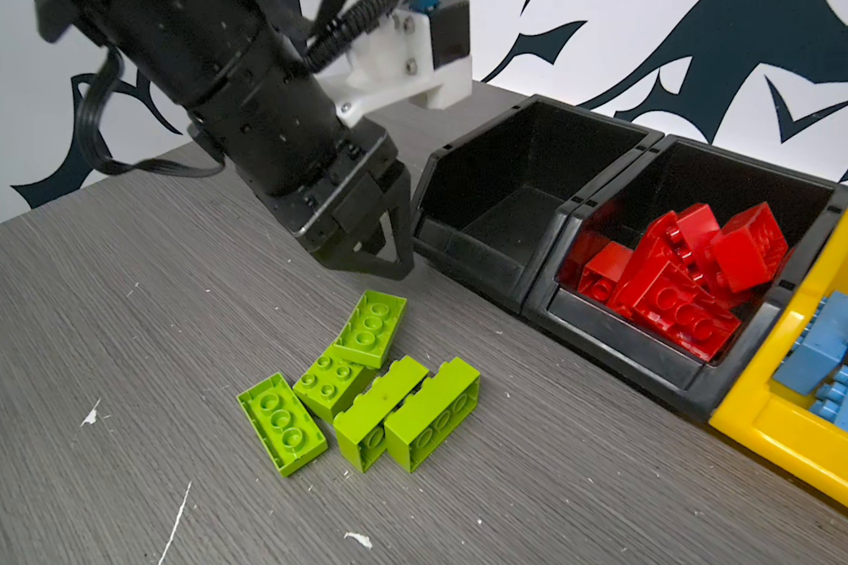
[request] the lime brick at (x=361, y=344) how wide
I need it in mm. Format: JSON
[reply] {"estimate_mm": 33}
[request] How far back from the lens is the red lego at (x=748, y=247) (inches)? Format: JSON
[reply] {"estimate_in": 9.7}
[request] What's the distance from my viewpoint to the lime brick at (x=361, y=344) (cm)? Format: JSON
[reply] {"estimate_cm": 29.2}
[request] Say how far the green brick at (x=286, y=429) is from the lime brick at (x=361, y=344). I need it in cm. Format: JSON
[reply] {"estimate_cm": 6.9}
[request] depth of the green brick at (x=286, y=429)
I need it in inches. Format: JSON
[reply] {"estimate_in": 10.9}
